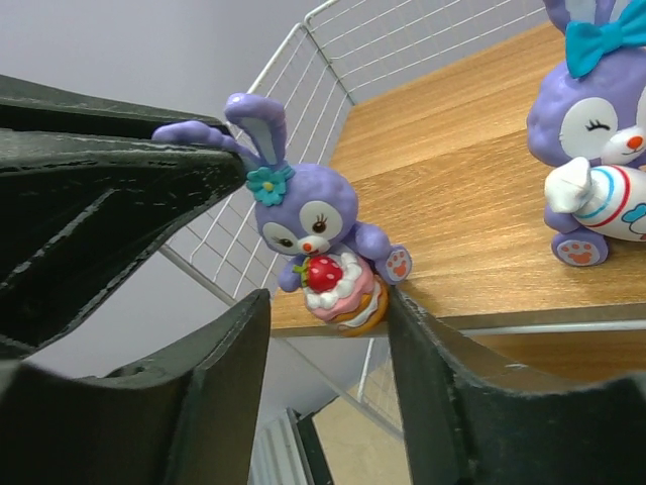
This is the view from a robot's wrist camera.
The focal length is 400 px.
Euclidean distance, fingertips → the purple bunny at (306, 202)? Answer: Roughly 4.1 centimeters.
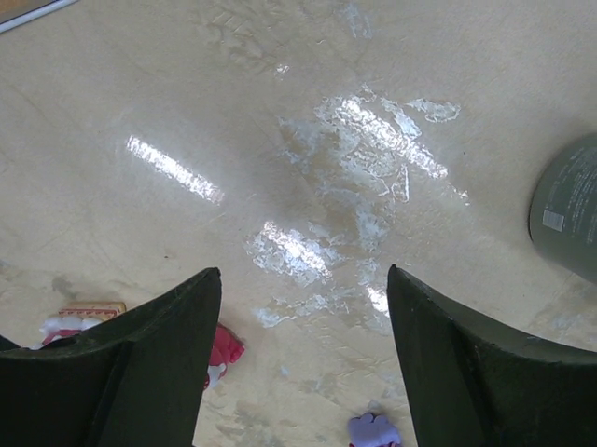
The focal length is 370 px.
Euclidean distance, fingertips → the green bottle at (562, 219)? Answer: Roughly 16.0 centimeters.
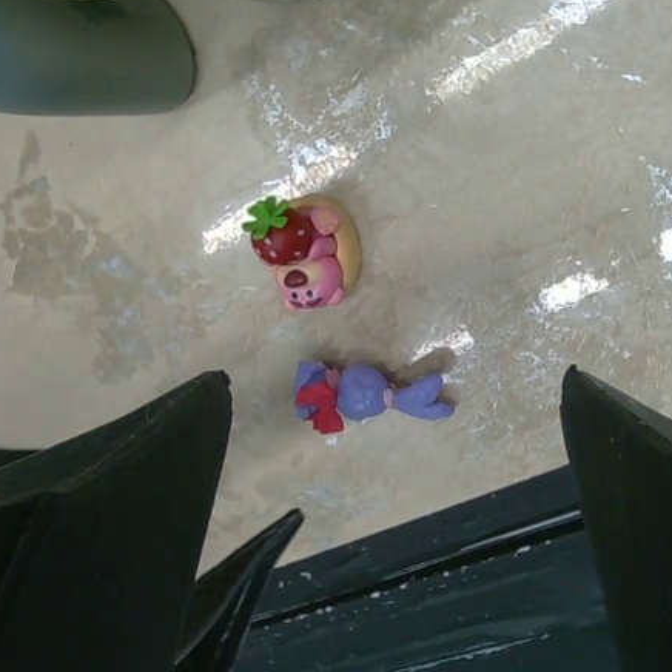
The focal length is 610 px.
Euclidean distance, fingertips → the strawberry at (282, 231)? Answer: Roughly 16.9 centimeters.
